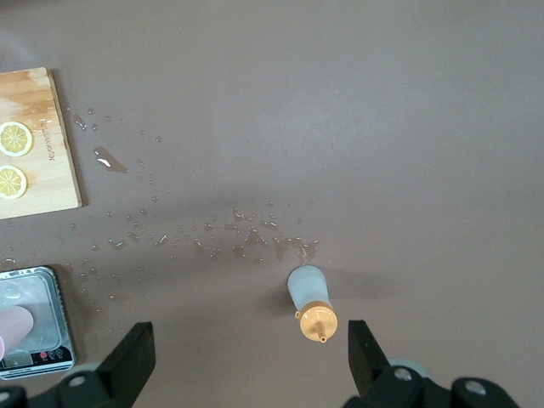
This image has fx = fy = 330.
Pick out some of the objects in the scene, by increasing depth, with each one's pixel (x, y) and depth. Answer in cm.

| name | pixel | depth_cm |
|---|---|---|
| wooden cutting board | [29, 98] | 55.0 |
| lemon slice | [16, 139] | 55.7 |
| lemon slice | [13, 181] | 56.7 |
| digital kitchen scale | [48, 348] | 59.0 |

